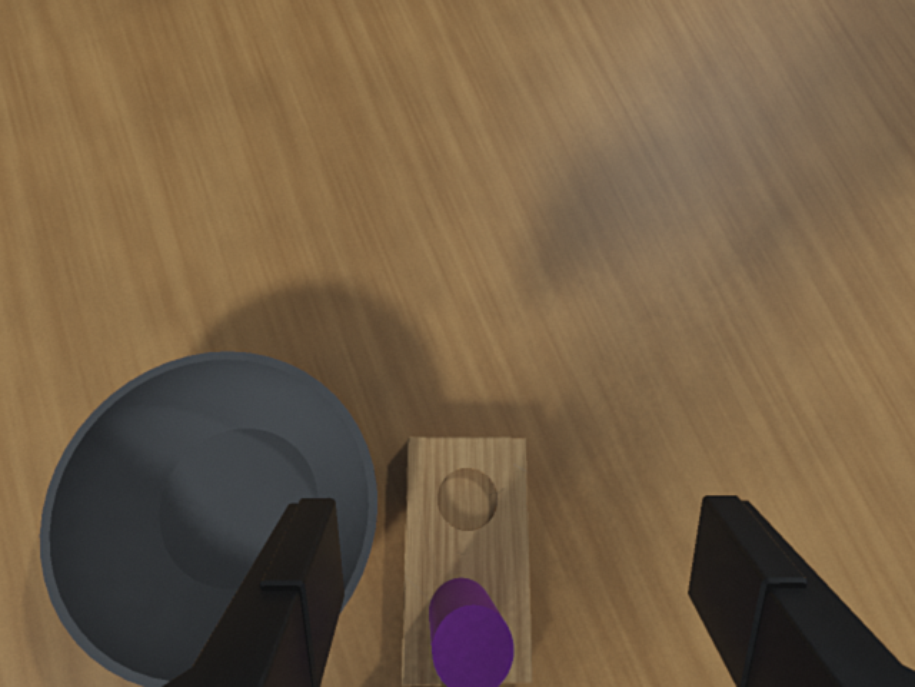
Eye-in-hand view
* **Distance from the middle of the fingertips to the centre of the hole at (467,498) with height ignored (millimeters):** 8
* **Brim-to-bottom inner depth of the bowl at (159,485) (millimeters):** 23
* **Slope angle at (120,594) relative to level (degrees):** 46
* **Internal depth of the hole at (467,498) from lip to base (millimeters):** 4
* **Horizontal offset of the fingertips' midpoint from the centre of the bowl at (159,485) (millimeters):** 76
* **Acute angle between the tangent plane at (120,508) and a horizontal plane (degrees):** 37
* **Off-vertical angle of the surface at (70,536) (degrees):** 19
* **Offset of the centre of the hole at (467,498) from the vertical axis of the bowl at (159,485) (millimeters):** 73
